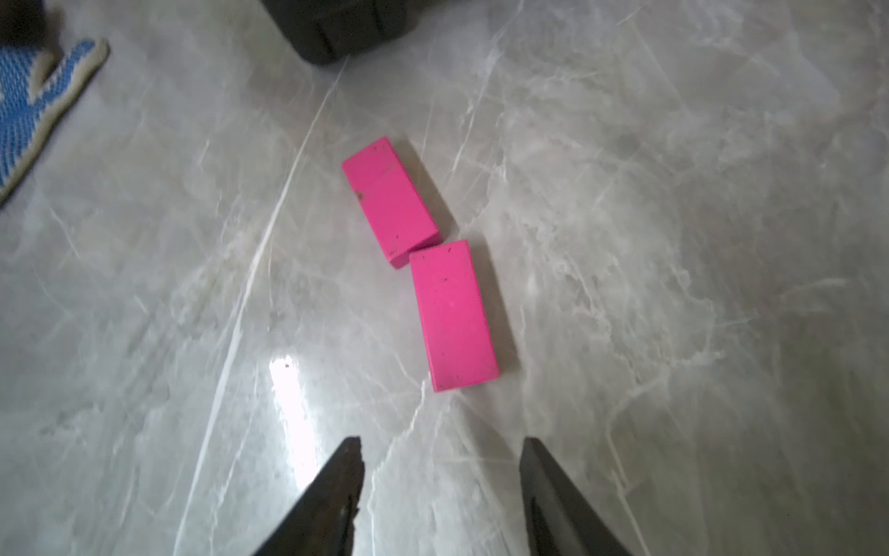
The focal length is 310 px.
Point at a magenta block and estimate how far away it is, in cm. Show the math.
Position in the image: (405, 230)
Edge pixels: (365, 216), (415, 189)
Size in the image = sqrt((415 - 365)^2 + (216 - 189)^2) = 57 px
Physical size ≈ 2.8 cm
Depth = focal length * physical size / size in the image = 310 * 2.8 / 57 = 15.2 cm
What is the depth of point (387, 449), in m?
0.143
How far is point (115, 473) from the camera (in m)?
0.158
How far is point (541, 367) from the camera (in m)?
0.142
